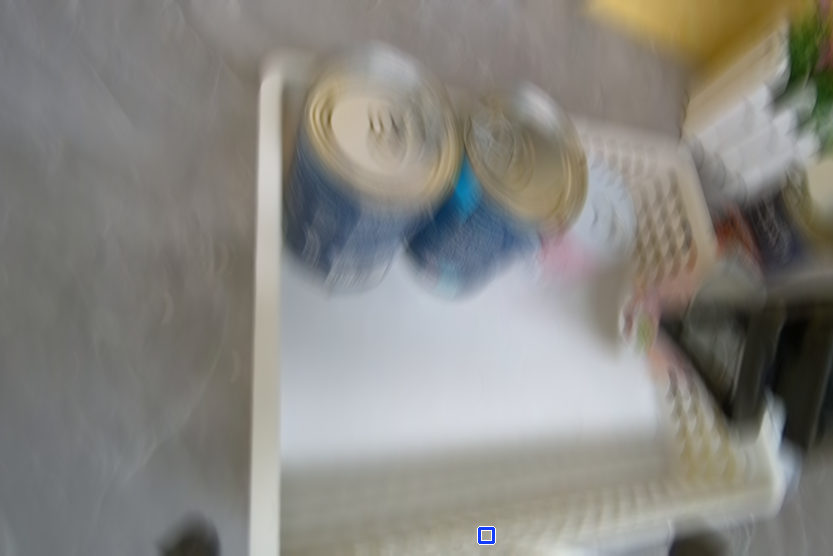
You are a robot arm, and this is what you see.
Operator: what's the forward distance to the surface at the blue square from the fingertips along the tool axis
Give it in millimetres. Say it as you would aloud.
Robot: one hundred fourteen millimetres
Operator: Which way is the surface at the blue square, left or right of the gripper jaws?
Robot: right
